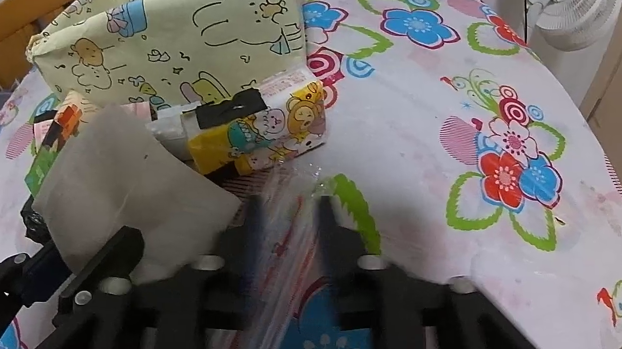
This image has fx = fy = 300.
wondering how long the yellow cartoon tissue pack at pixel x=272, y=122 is approximately 0.071 meters
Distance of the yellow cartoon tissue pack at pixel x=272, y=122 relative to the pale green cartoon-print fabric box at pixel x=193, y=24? approximately 0.072 meters
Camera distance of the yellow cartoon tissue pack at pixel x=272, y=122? approximately 0.145 meters
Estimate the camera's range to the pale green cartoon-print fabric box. approximately 0.154 meters
